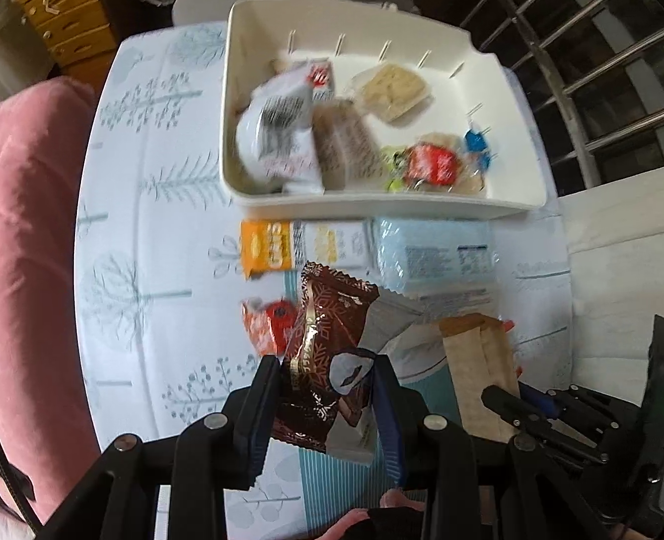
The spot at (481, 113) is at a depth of 0.335 meters.
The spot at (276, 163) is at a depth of 0.221 meters.
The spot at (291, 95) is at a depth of 0.205 meters.
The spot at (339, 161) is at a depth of 0.265 meters.
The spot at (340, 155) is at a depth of 0.266 meters.
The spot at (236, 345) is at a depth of 0.274 meters.
